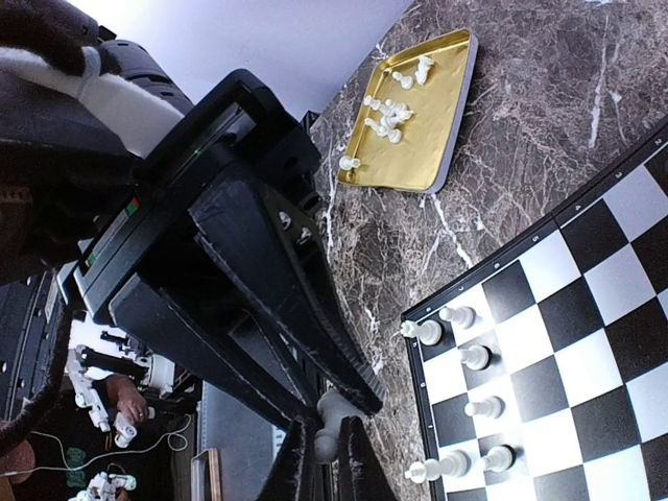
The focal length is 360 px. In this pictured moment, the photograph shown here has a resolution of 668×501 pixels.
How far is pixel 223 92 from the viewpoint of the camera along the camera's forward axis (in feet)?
0.311

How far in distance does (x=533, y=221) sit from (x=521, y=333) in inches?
3.03

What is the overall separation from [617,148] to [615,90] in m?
0.045

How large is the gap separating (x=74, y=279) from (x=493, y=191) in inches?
10.32

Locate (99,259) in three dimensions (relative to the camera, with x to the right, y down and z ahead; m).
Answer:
(-0.070, 0.002, 0.096)

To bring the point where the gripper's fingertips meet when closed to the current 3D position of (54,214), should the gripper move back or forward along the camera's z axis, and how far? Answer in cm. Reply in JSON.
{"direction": "back", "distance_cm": 4.2}

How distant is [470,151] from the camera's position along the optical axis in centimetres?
27.6

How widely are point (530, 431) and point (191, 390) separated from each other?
3.145 feet

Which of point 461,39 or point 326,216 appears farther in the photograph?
point 326,216

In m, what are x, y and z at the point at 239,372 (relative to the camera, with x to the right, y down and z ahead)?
(-0.023, 0.033, 0.092)

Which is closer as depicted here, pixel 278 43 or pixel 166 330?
pixel 166 330

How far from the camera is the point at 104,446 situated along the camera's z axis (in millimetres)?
725

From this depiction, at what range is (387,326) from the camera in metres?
0.310

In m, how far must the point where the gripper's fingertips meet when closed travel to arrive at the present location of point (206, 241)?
0.063

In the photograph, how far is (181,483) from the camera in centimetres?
76.1

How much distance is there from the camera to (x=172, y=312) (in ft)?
0.295

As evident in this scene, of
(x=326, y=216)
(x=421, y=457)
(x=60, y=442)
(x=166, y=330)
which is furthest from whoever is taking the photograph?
(x=60, y=442)

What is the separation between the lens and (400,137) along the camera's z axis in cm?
36.2

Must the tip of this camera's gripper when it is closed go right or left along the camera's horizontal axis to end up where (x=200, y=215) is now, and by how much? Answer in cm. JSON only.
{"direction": "left", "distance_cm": 3.2}

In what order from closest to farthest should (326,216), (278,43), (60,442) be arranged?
1. (326,216)
2. (278,43)
3. (60,442)

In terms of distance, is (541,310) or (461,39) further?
(461,39)

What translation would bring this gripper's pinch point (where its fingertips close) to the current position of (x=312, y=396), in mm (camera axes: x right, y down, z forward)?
(-4, -10, 6)

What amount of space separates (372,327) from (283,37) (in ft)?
1.518

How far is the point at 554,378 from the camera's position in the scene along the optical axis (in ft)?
0.514

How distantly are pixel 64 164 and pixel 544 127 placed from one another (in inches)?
10.72

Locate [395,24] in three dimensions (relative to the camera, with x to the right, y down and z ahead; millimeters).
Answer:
(102, -328, 440)

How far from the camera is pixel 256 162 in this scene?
0.120m
